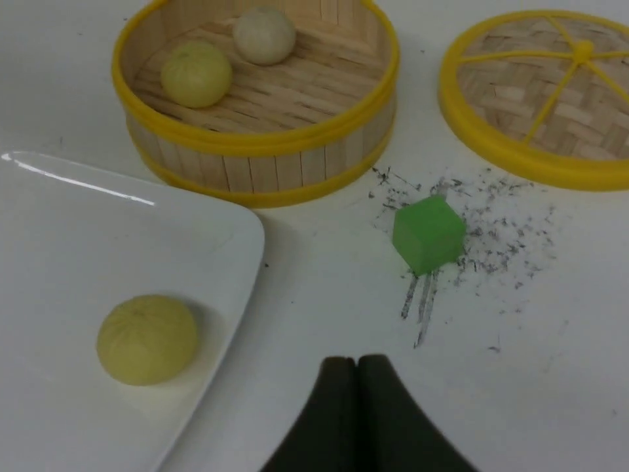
the green block width (real) ... 49 millimeters.
Euclidean the green block at (430,228)–the glossy white plate at (57,238) ... 260 millimeters.
camera-to-green block distance ... 385 millimeters.
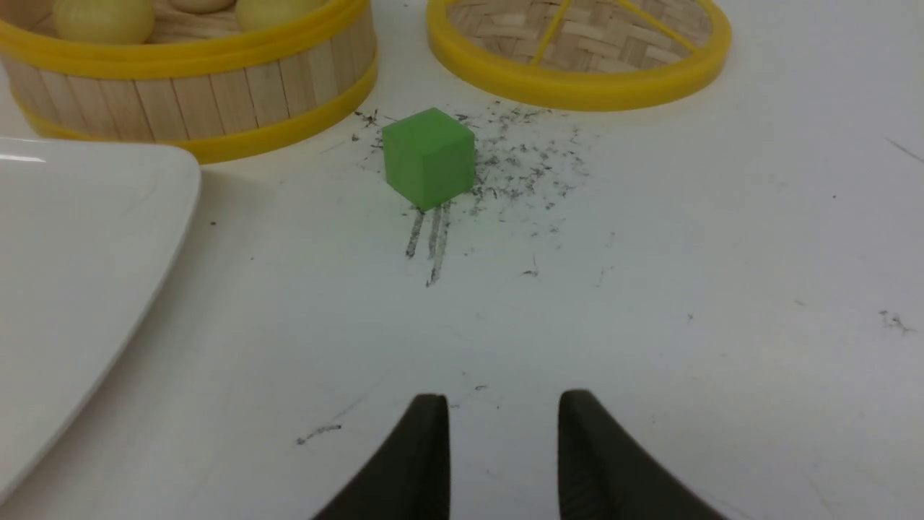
Euclidean the green block at (428,141)–the glossy white plate at (97,199) ... 168 millimeters.
camera-to-green block distance ... 324 millimeters.
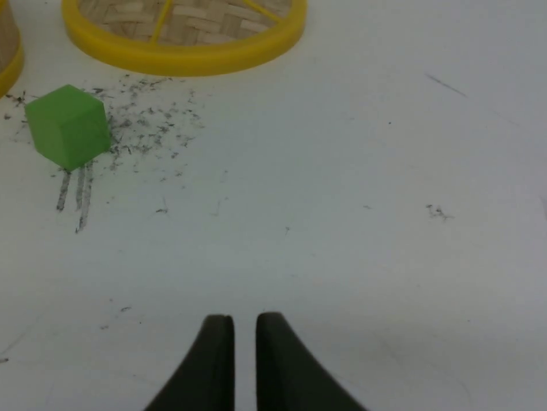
camera-to-green block distance ... 313 millimeters.
